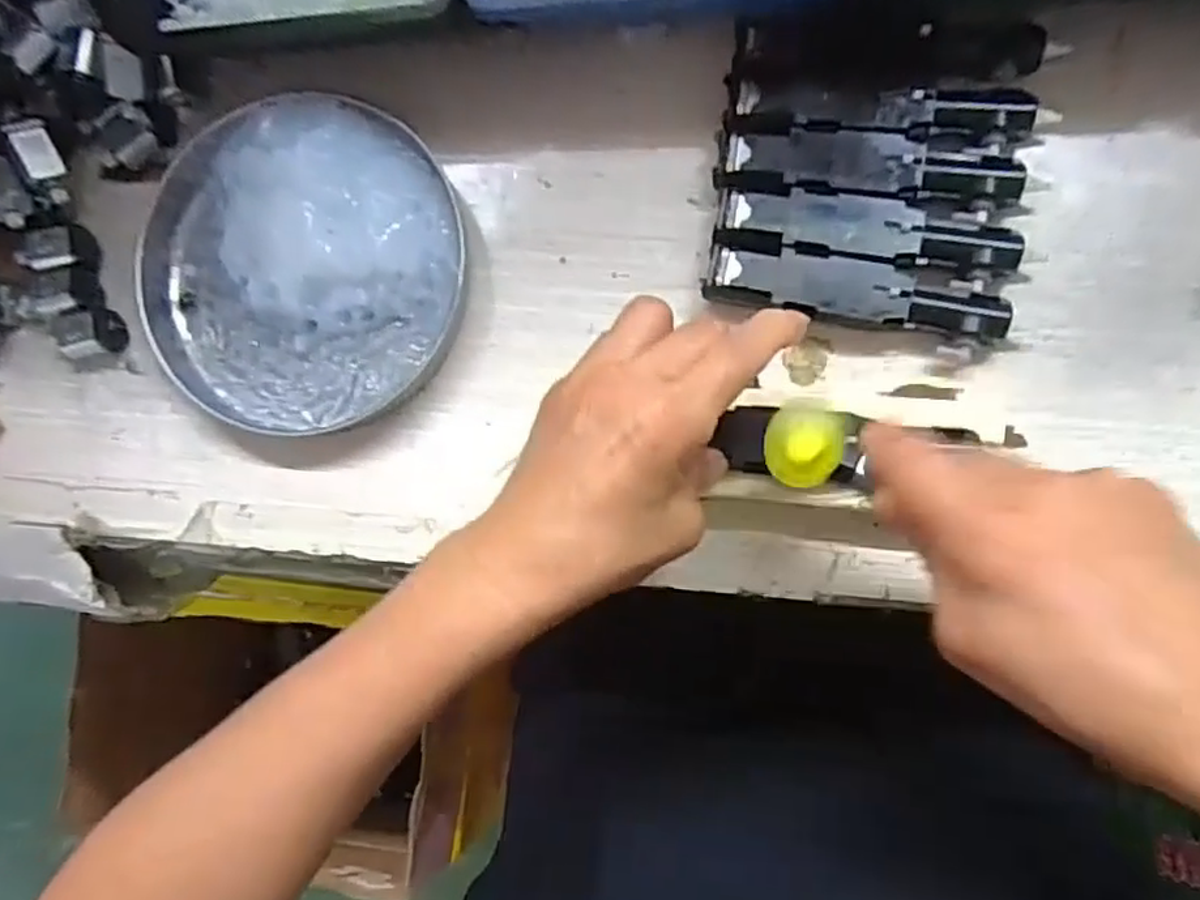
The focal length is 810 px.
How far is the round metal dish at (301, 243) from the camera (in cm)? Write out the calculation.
Endpoints: (301, 92), (301, 437)
Real size ≈ 15.1 cm
Size in the image = 437 − 92 = 345 px
Distance from the camera = focal length × real size / size in the image = 810 × 15.1 / 345 = 35.5 cm
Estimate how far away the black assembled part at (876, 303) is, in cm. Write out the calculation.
Endpoints: (706, 267), (1011, 322)
Real size ≈ 12.5 cm
Size in the image = √((1011 − 706)² + (322 − 267)²) = 310 px
Distance from the camera = focal length × real size / size in the image = 810 × 12.5 / 310 = 32.7 cm
